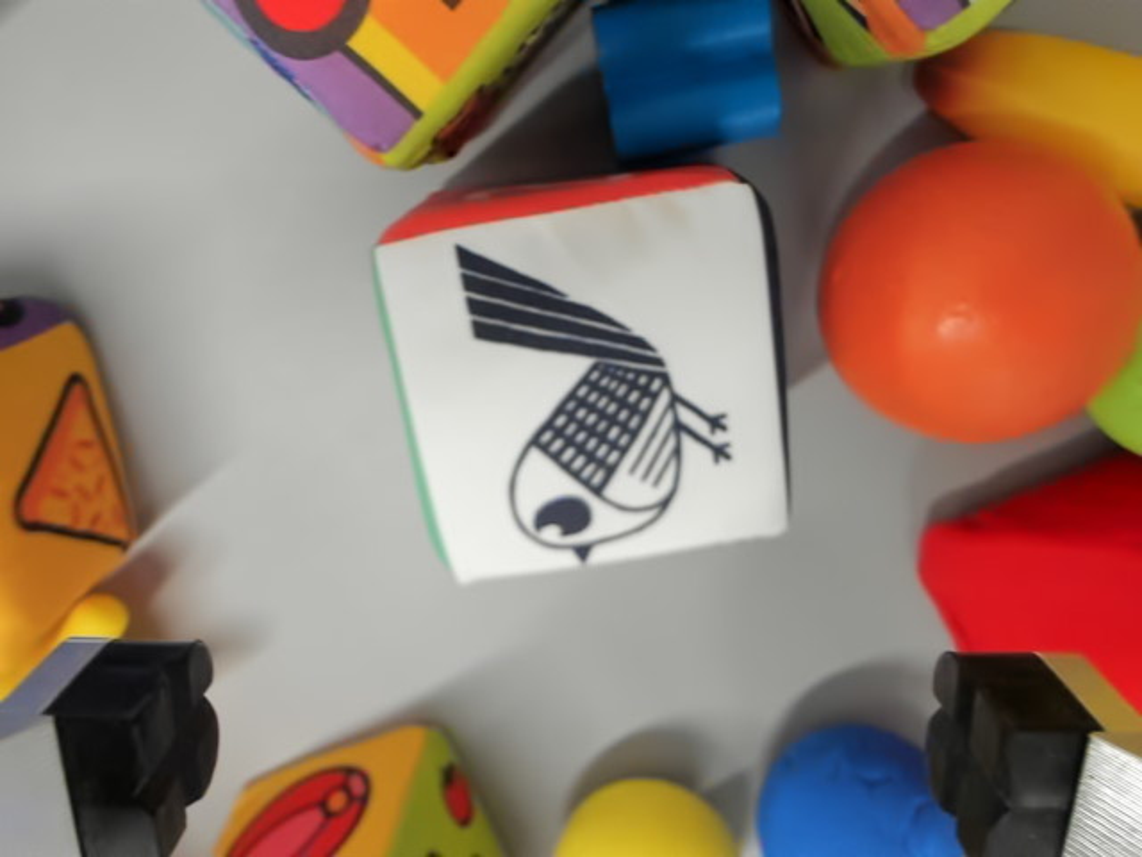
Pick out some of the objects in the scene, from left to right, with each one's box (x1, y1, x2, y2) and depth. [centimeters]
colorful fabric cube: [0, 298, 136, 698]; 24.0 cm
colorful fabric cube: [207, 0, 569, 168]; 16.8 cm
colorful fabric cube: [214, 727, 503, 857]; 26.9 cm
white bird print cube: [377, 168, 789, 582]; 18.6 cm
blue block: [594, 0, 782, 161]; 21.2 cm
blue ball: [757, 725, 964, 857]; 26.8 cm
orange ball: [821, 141, 1142, 443]; 19.2 cm
yellow toy banana: [917, 30, 1142, 207]; 21.4 cm
red block: [921, 453, 1142, 707]; 23.9 cm

